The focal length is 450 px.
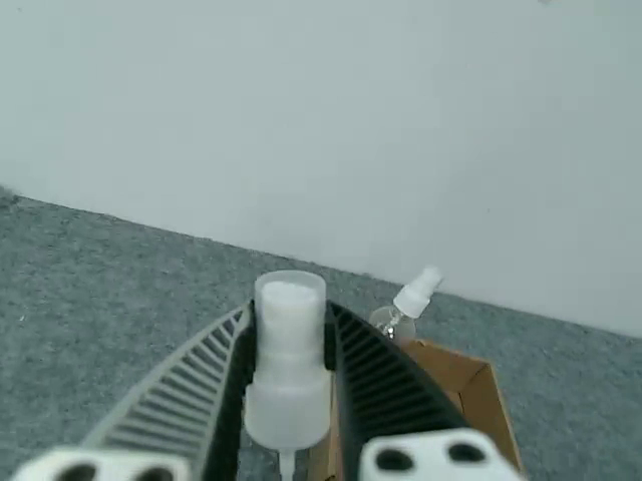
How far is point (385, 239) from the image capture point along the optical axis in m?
0.552

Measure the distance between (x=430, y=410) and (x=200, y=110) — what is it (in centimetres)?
43.7

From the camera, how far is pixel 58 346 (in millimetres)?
338

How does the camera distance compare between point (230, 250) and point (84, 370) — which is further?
point (230, 250)

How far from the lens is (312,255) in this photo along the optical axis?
1.824 feet

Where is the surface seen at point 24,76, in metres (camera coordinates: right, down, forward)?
(-0.293, -0.167, 0.448)

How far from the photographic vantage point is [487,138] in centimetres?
48.1

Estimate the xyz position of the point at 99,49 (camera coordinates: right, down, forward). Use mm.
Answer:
(-212, -188, 437)

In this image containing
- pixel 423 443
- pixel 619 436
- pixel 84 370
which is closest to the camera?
pixel 423 443

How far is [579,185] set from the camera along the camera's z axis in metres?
0.515

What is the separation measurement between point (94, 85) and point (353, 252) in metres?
0.332

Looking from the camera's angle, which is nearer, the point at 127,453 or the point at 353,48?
the point at 127,453

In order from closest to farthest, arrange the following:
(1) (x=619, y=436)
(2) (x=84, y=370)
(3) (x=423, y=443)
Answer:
(3) (x=423, y=443) → (2) (x=84, y=370) → (1) (x=619, y=436)

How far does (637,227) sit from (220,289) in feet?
1.600

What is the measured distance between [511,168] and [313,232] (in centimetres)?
23.4

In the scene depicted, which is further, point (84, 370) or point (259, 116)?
point (259, 116)

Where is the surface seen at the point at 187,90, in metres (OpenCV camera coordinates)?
(-0.133, -0.154, 0.453)

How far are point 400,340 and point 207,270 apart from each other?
20.3cm

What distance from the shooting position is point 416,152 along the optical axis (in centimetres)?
49.5

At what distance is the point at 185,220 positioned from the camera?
20.52 inches

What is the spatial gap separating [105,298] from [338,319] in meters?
0.326

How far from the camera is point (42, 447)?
0.291 metres

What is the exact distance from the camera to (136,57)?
0.439 meters
